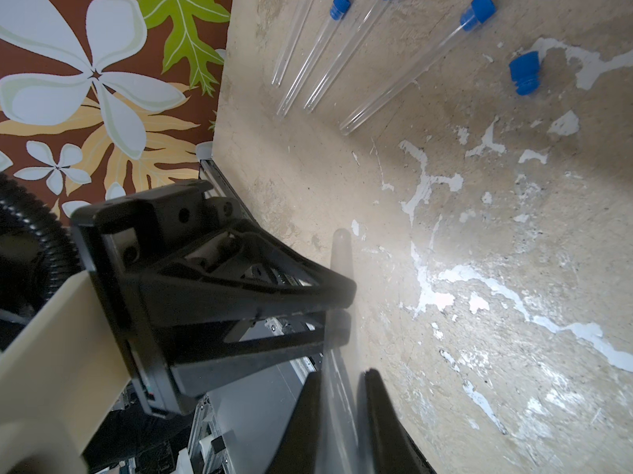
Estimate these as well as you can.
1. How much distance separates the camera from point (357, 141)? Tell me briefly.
Its depth is about 287 mm.
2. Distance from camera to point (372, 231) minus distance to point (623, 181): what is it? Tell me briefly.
By about 145 mm.
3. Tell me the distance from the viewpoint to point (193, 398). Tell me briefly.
128 mm.
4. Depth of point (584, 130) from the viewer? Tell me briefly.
That's 146 mm.
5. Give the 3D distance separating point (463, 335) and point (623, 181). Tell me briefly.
It's about 141 mm.
